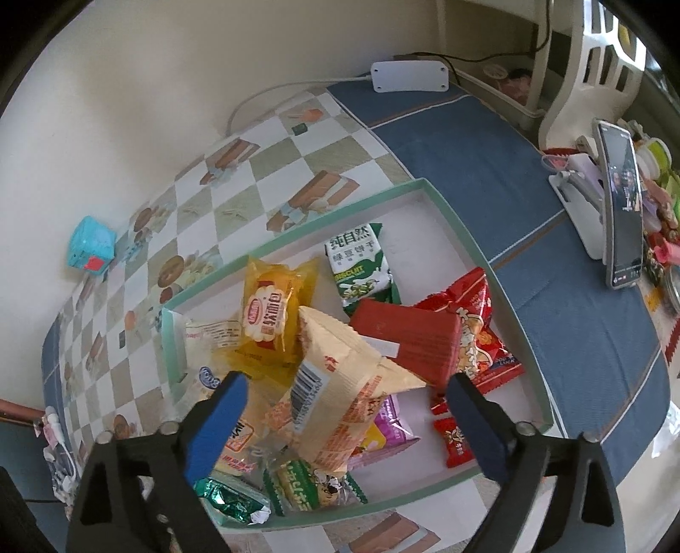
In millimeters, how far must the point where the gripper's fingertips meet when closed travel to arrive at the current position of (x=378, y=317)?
36

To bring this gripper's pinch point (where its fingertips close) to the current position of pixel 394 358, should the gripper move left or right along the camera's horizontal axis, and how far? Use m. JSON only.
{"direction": "right", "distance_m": 0.025}

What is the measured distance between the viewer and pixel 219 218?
28.6cm

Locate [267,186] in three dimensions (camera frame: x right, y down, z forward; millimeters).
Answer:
(-92, -136, 282)

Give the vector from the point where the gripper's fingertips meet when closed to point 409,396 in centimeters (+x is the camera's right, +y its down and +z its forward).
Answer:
(4.8, 3.6, 5.6)

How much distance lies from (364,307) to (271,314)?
69mm

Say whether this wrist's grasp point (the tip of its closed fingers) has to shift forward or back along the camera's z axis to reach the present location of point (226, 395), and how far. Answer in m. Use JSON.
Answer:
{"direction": "back", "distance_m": 0.047}

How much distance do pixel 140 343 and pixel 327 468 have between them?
29.1cm

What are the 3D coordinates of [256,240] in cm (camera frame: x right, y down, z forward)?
(-9.4, -6.3, 26.0)

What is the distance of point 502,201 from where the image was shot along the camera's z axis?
21.7 centimetres

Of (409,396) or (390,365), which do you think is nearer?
(390,365)

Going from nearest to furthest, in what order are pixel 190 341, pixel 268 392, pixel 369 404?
pixel 369 404
pixel 268 392
pixel 190 341

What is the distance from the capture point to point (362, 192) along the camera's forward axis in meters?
0.25

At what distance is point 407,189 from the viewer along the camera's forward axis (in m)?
0.21

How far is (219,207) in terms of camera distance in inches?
11.53

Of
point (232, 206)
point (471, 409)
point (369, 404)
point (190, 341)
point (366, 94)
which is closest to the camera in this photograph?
point (471, 409)

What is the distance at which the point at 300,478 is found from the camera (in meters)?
0.16

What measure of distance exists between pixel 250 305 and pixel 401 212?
0.512ft

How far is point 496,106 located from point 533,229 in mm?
233

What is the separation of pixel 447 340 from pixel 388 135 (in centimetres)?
26.5

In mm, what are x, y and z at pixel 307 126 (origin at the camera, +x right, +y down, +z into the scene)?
(-52, -243, 307)

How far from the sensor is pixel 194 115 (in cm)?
28.5

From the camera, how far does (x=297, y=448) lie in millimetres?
126

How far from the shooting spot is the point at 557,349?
0.552ft

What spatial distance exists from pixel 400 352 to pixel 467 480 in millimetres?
136

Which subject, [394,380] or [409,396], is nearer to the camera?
[394,380]

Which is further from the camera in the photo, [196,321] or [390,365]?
[196,321]
